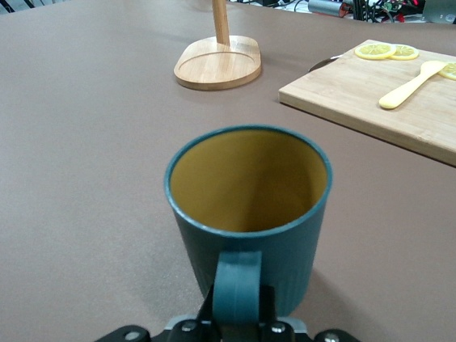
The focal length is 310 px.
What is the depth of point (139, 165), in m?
0.329
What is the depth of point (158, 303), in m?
0.212
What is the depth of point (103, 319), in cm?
20.5
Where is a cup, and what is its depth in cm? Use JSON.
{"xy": [248, 186], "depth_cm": 20.4}
